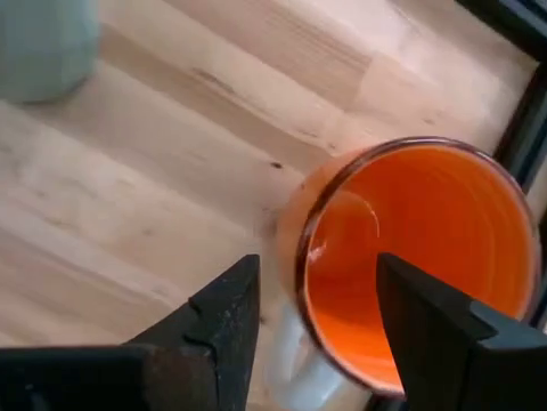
(1) gripper goes 3 centimeters forward, fingertips short of the orange-lined mug at pixel x=460, y=233?
A: No B: Yes
Solution: B
(2) Gripper needs to line up with the orange-lined mug at pixel x=460, y=233. Right or left?
A: left B: right
Solution: B
(3) In the picture, would the orange-lined mug at pixel x=460, y=233 be moved right or left to get to the handle at pixel x=301, y=392?
A: right B: left
Solution: B
(4) To steer the gripper away from the handle at pixel x=301, y=392, which vertical direction in the image is correct?
A: down B: up
Solution: B
(5) Moving the orange-lined mug at pixel x=460, y=233 toward the handle at pixel x=301, y=392: up or down, as seen in the picture?
A: down B: up
Solution: A
